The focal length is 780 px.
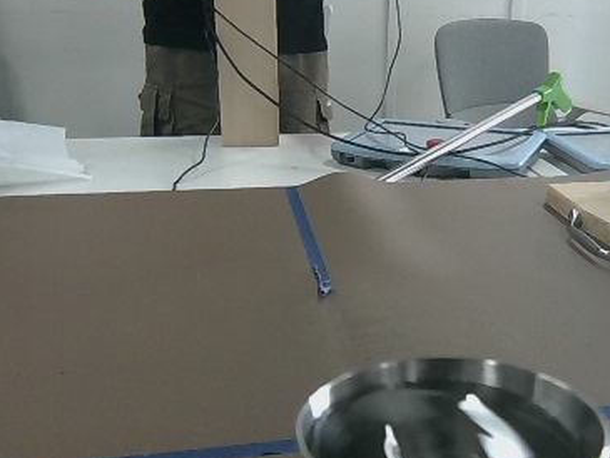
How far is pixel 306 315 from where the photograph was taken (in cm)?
46.3

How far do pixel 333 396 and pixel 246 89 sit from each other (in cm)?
112.4

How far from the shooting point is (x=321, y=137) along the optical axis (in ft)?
4.508

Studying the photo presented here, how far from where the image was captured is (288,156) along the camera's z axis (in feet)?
4.138

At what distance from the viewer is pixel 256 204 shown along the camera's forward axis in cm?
66.6

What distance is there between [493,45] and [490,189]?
170.5 centimetres

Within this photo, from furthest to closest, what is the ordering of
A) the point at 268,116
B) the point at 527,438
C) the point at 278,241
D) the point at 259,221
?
the point at 268,116
the point at 259,221
the point at 278,241
the point at 527,438

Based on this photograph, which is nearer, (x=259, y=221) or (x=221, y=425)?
(x=221, y=425)

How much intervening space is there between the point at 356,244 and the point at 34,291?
218mm

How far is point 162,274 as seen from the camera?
52.7 centimetres

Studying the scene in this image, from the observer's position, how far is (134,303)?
19.08 inches

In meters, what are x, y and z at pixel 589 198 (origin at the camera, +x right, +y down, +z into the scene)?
(0.232, -0.026, 0.620)

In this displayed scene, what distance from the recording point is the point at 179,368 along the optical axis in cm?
40.7

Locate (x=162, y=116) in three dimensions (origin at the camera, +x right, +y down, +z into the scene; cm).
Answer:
(-29.5, -23.5, 168.8)

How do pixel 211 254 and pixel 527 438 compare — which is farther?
pixel 211 254

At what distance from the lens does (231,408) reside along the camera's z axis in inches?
14.53

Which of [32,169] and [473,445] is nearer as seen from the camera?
[473,445]

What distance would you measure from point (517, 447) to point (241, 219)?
46.2 centimetres

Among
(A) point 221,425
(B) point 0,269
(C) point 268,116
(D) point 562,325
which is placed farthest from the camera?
(C) point 268,116

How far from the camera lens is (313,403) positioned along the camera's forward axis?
0.191m

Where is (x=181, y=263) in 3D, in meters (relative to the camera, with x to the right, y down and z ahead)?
(-0.084, 0.024, 0.545)

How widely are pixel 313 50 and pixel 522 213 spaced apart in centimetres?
112.6

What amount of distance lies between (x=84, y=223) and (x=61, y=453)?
31.3 cm
